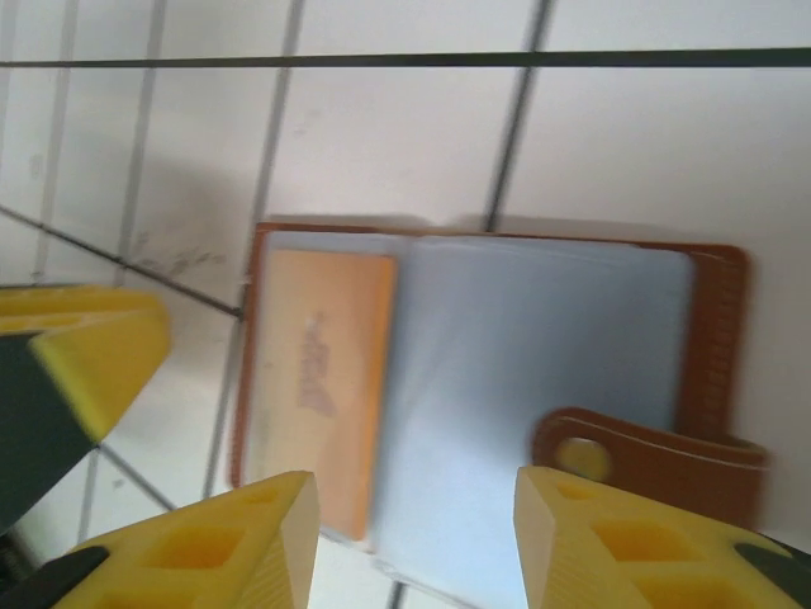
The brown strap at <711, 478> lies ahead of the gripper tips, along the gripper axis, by 6 mm.
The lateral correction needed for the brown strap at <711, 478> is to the right.
